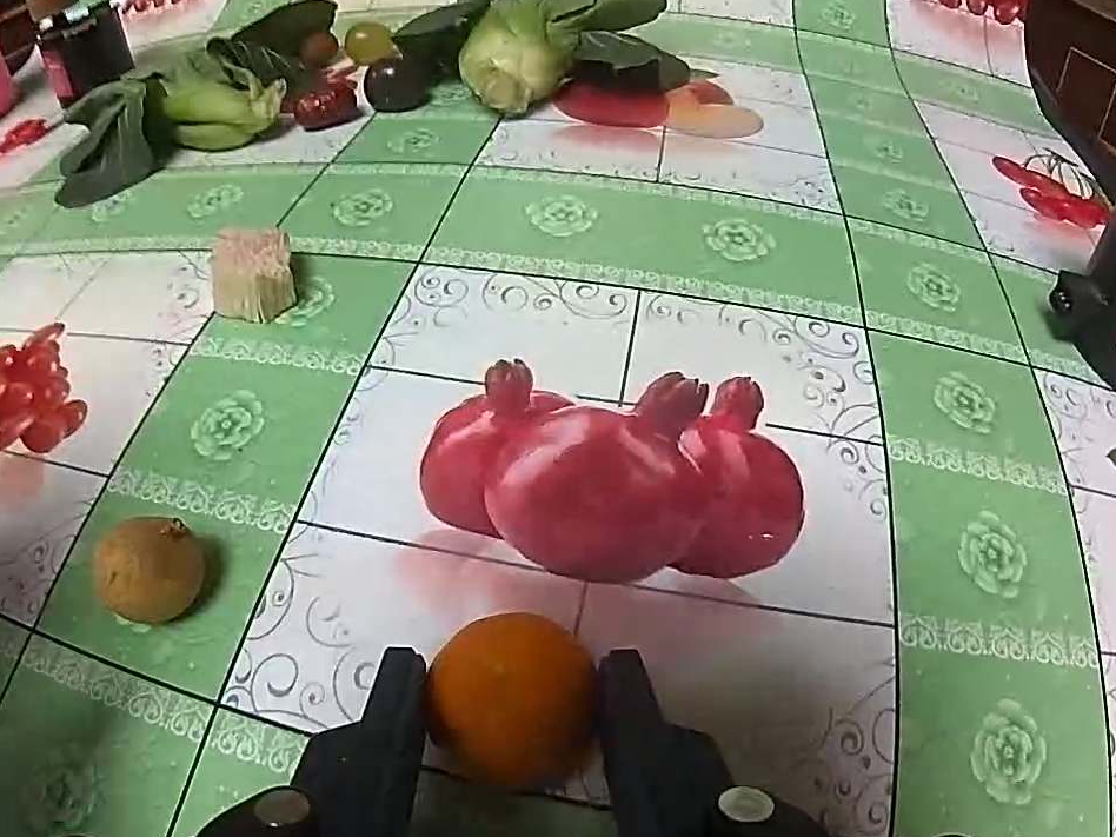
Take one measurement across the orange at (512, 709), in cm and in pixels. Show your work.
Real size: about 2.9 cm
Edge pixels: (512, 612), (512, 789)
Size in pixels = 789 - 612 = 177 px
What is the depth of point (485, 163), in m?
0.25
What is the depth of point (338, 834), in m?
0.07
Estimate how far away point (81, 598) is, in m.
0.15
